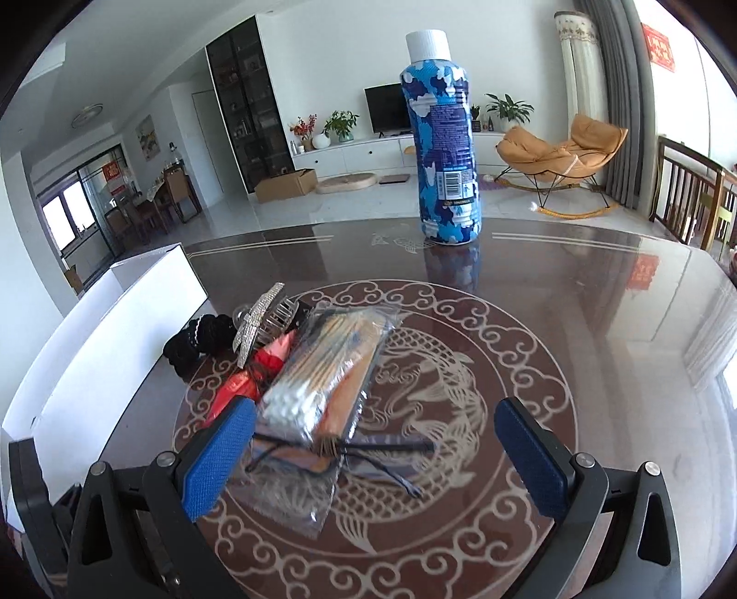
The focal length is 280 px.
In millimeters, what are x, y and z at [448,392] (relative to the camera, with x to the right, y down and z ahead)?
(59, 59, 210)

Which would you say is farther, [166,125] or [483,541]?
[166,125]

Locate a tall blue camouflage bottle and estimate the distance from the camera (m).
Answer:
[441, 152], 0.286 m

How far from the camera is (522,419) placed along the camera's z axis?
0.087 m

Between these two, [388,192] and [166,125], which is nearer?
[388,192]

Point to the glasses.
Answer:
(341, 452)

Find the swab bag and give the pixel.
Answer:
(322, 377)

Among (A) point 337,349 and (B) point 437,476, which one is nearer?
(B) point 437,476

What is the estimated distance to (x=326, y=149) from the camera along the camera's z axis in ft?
8.297

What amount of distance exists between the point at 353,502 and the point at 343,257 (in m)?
0.321

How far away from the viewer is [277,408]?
0.172m

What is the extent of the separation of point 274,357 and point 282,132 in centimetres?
326.9

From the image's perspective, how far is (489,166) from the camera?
2188 mm

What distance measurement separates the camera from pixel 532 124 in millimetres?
1878

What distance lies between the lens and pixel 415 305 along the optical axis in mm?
294

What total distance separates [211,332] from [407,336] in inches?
7.96

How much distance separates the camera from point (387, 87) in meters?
2.050

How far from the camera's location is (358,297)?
32.2cm

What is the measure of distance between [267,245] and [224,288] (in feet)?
0.430

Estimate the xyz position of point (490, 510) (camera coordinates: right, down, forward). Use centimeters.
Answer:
(7.3, 12.1, 13.5)
